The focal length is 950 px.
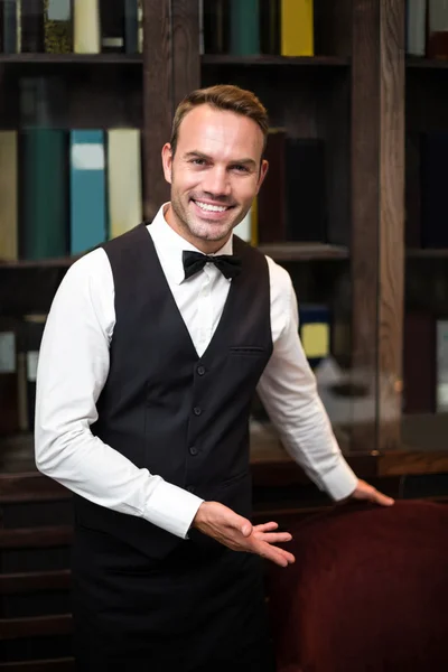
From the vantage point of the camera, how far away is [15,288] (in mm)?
2428

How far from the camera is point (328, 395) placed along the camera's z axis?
2.60m

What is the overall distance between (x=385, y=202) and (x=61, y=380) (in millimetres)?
1103

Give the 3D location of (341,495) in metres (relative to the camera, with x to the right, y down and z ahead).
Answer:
(0.26, 0.35, 2.09)

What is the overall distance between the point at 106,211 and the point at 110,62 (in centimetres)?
37

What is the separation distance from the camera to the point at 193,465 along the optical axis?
1896 millimetres

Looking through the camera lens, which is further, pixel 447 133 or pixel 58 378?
pixel 447 133

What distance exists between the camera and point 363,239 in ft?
8.21

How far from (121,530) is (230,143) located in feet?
2.64

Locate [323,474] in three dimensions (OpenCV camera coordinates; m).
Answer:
(0.22, 0.31, 2.12)

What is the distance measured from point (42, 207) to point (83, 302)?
2.34ft

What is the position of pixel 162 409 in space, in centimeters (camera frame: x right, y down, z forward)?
(-12, 15, 188)

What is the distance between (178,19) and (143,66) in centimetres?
14

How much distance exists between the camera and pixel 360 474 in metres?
2.53

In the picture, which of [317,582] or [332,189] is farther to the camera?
[332,189]

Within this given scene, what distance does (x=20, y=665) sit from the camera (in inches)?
98.9

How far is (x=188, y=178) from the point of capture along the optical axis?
6.04 ft

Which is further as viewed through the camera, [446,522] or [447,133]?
[447,133]

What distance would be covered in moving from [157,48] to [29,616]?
151cm

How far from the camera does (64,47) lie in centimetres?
237

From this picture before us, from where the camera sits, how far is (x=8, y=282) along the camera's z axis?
7.95 feet
